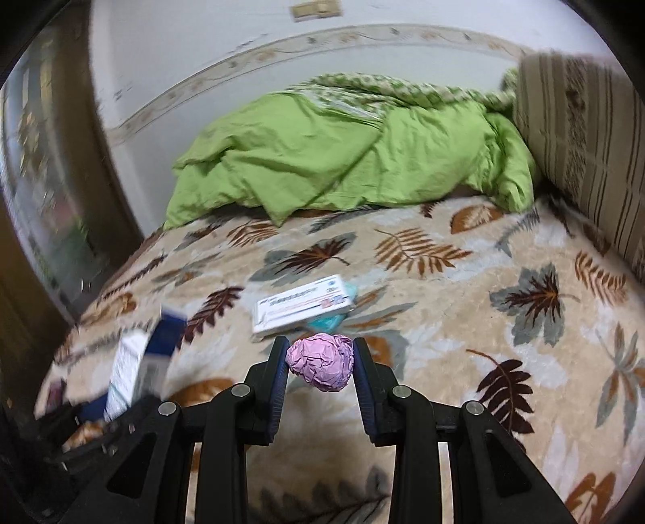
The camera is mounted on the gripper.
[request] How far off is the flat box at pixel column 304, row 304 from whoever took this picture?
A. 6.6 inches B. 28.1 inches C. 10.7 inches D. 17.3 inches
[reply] C
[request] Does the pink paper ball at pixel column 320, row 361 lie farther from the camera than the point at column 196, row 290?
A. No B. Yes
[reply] A
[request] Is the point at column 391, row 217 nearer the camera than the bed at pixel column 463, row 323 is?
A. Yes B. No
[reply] B
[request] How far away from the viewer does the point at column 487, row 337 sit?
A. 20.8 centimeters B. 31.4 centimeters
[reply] A
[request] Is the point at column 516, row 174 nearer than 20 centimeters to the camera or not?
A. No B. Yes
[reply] A
